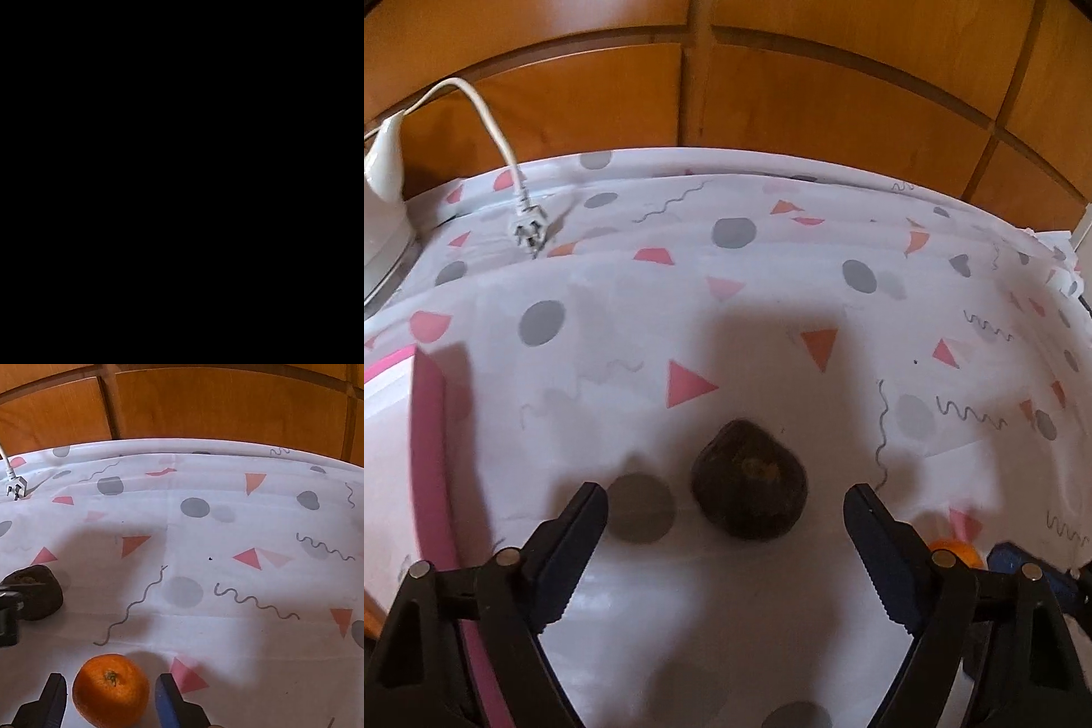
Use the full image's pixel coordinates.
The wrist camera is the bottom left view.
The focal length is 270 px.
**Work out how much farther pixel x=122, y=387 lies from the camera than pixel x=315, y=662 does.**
20.9 centimetres.

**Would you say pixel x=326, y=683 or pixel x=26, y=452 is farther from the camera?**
Pixel x=26, y=452.

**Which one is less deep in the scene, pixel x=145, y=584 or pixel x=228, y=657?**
Pixel x=228, y=657.

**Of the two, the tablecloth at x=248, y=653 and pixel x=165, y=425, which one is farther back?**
Pixel x=165, y=425.

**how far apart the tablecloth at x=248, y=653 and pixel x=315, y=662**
4.9 centimetres.

